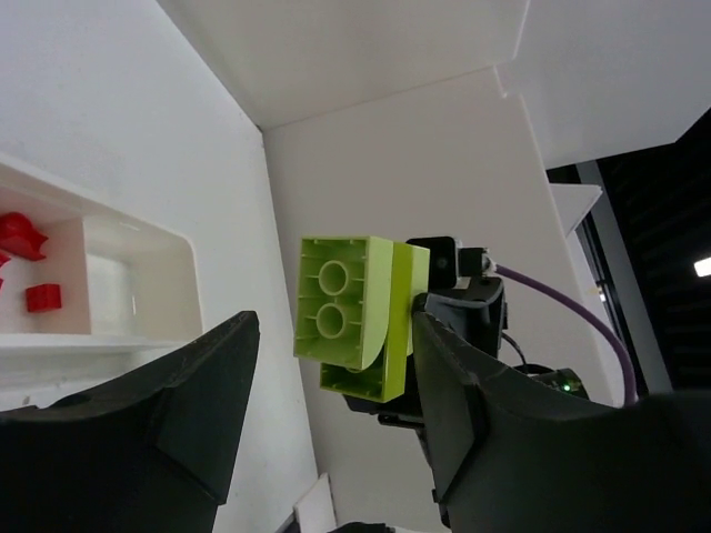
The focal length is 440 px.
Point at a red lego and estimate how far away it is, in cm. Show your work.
Pixel: (42, 299)
Endpoints: (41, 284), (45, 311)
Apparent span = sqrt((45 - 41)**2 + (311 - 284)**2) = 27 px
Physical span ~ 1.7 cm
Distance = focal length * physical span / apparent span = 440 * 1.7 / 27 = 27.7 cm
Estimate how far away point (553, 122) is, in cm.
115.5
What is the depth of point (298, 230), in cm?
90.4
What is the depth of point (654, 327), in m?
3.28
